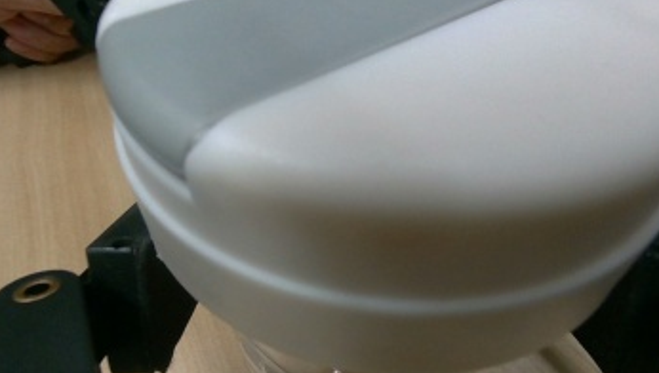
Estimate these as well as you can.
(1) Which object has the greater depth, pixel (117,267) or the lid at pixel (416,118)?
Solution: pixel (117,267)
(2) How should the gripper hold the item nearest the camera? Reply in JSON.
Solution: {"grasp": "close the jaws on opposite sides of the rounded body", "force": "gentle but firm", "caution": "keep it upright and avoid pressing on the top"}
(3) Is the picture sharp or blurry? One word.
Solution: Blurry
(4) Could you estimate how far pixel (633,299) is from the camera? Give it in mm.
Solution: 69 millimeters
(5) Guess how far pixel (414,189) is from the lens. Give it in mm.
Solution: 41 millimeters
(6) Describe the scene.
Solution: A rounded white object with a grey section on top fills most of the view, above a light wood-look surface. Black gripper parts show at the lower left and right. Part of a person's hand is visible in the top left corner.
